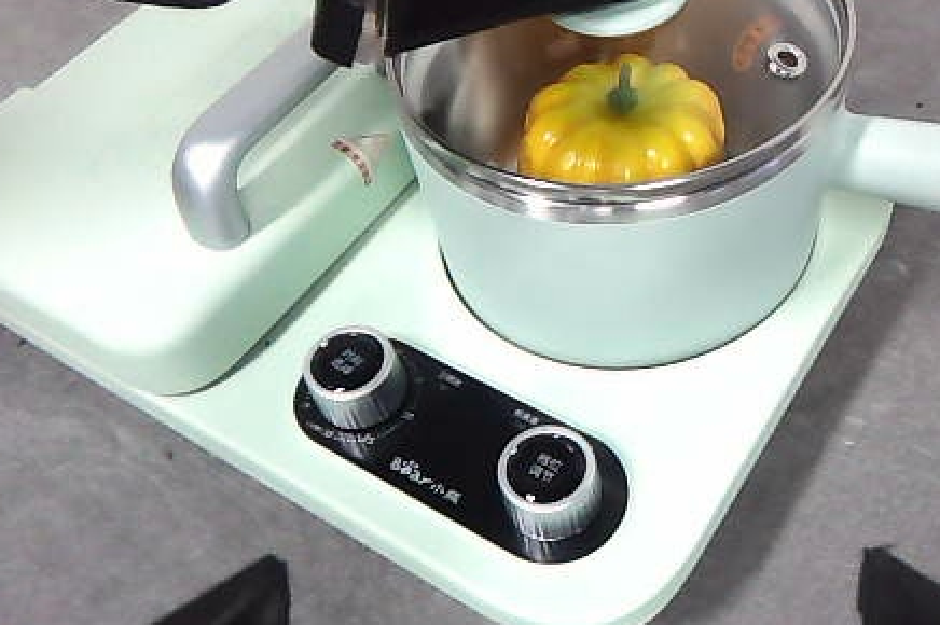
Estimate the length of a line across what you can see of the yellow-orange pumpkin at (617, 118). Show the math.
Physical size ≈ 7.5 cm
Edges: (524, 118), (723, 118)
Size in pixels = 723 - 524 = 199 px
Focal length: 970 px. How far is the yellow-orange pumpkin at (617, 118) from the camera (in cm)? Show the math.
Distance = focal length × physical size / size in pixels = 970 × 7.5 / 199 = 36.6 cm
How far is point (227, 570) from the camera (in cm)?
38.6
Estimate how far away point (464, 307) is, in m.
0.383
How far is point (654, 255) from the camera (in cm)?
30.7
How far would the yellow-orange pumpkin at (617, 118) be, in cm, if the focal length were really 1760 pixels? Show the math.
Distance = focal length × physical size / size in pixels = 1760 × 7.5 / 199 = 66.3 cm
